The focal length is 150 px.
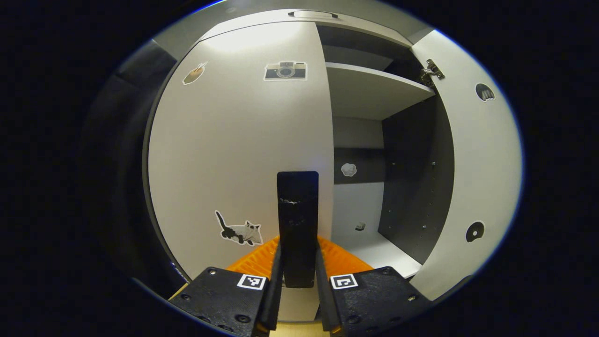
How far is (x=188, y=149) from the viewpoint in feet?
0.45

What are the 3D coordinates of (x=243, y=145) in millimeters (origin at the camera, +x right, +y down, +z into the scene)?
(-55, -27, 136)

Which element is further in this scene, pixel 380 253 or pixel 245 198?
pixel 380 253

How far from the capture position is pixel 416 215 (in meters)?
0.26

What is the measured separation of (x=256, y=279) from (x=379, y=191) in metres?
0.47

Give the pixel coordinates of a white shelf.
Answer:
(369, 89)

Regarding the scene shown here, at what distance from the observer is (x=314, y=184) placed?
99 millimetres

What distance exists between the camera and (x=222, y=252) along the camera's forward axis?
0.14 m

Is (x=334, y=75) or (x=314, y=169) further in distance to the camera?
(x=334, y=75)

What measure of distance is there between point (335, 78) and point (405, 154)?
10.84 inches

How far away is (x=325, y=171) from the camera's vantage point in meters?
0.14

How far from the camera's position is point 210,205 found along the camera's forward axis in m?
0.14

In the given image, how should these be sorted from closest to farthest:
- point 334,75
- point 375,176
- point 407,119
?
point 334,75 < point 407,119 < point 375,176

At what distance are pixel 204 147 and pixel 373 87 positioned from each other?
0.29 m

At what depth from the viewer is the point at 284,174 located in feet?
0.33

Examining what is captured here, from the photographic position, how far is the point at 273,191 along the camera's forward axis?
13.7cm

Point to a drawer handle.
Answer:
[312,14]

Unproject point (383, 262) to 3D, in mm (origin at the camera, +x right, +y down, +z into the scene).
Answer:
(213, 265, 265)

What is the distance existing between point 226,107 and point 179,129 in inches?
2.84
